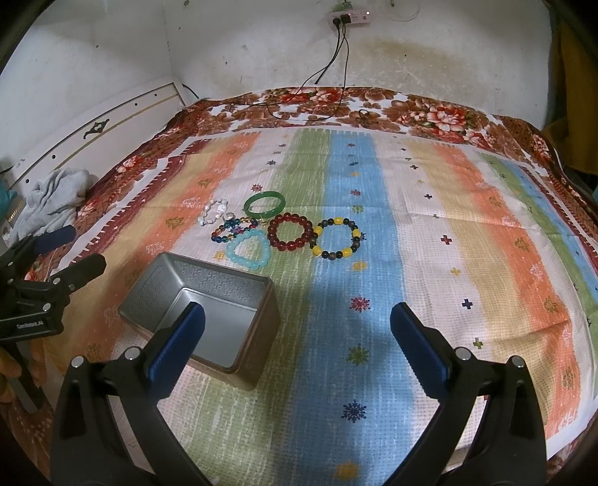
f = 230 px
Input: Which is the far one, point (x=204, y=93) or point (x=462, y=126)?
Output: Point (x=204, y=93)
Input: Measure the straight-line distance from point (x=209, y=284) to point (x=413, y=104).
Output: Approx. 98.5 cm
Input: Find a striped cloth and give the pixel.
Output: (x=448, y=232)
